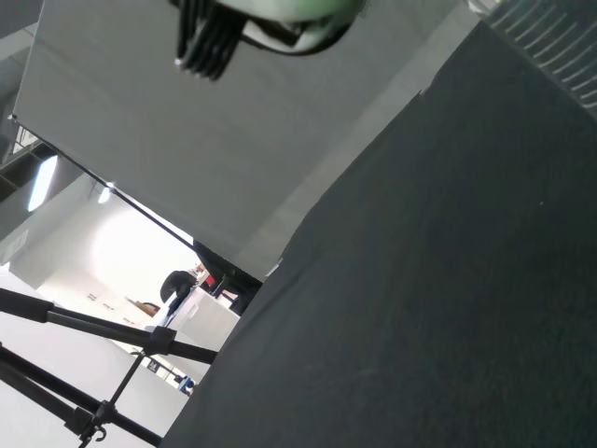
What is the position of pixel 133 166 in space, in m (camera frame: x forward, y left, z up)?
(1.480, 0.432, 0.151)

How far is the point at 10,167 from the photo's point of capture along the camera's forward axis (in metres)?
6.256

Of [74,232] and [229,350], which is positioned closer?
[229,350]

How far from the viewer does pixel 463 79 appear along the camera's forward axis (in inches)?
22.19

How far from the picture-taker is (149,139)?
1.401 metres

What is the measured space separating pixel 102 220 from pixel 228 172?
6.325 metres

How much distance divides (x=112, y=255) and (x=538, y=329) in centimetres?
737.8

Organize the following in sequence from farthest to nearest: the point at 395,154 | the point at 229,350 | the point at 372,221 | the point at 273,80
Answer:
the point at 273,80 > the point at 229,350 > the point at 395,154 > the point at 372,221

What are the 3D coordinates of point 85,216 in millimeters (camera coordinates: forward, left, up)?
(7197, 2705, 111)

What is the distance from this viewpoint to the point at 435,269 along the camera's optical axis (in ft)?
0.925

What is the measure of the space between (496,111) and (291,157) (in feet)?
2.958

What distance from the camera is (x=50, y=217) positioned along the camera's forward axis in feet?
23.079

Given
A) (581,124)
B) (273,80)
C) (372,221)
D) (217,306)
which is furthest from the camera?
(217,306)

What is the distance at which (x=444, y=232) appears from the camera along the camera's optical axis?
30.7 cm

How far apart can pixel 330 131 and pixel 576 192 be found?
1.005 meters

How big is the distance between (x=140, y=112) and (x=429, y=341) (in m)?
1.247

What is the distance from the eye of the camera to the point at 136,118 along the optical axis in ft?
4.506

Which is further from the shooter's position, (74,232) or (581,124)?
(74,232)

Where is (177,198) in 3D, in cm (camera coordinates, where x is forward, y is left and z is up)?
(147.9, 32.0, 6.9)

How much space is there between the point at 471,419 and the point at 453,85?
0.476m

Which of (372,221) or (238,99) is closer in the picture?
(372,221)

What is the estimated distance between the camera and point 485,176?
311mm

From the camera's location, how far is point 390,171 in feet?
1.870
